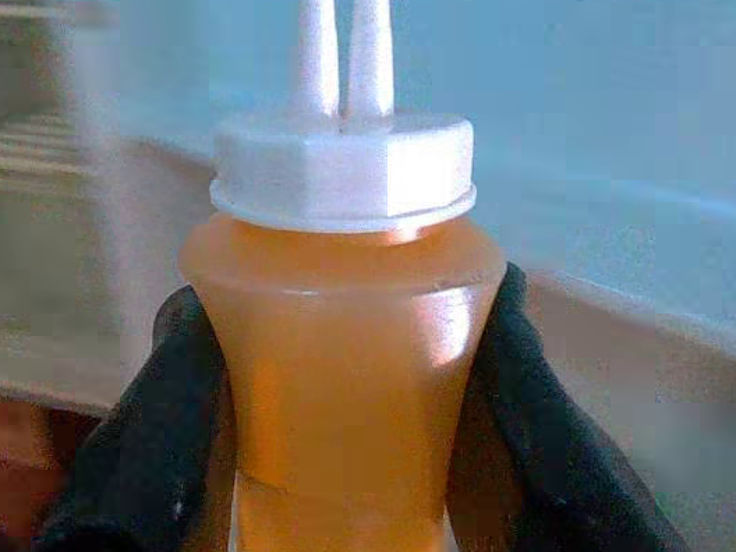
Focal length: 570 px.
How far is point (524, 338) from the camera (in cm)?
7.0
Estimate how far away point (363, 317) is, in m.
0.064
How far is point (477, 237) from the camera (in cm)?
7.5
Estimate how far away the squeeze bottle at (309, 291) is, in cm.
7.1
